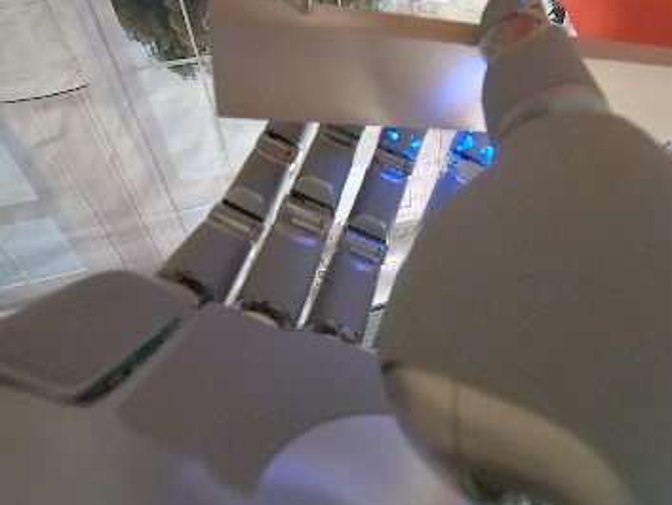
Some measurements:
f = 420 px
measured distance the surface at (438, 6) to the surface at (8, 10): 20.2 inches
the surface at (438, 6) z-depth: 22.2 inches
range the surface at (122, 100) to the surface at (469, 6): 19.1 inches
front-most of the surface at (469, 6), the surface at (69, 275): the surface at (469, 6)
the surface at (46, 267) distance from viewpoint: 28.4 inches
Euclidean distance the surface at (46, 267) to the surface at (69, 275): 1.3 inches
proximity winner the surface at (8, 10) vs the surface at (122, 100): the surface at (8, 10)
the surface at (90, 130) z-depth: 23.3 inches
